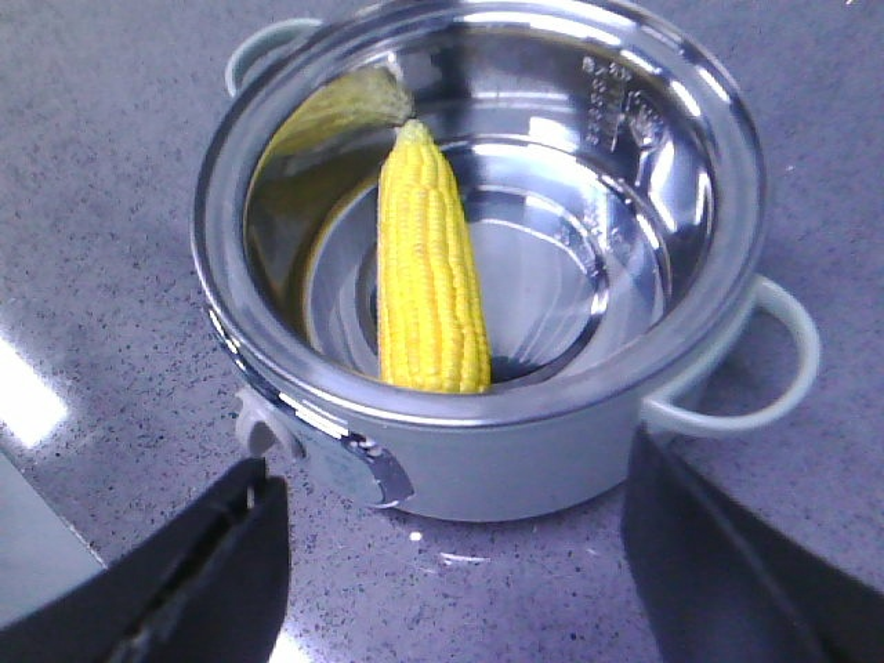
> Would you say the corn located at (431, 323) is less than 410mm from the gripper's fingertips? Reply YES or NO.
YES.
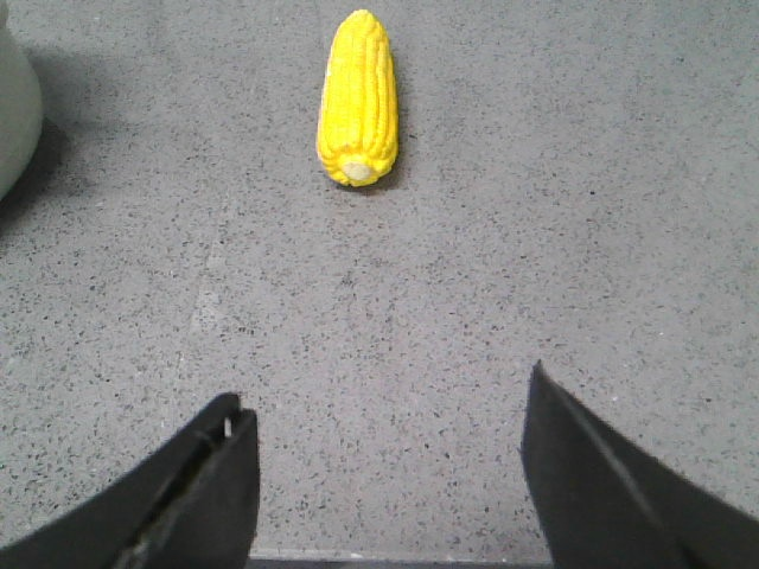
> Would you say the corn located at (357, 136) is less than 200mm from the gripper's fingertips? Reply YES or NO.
NO.
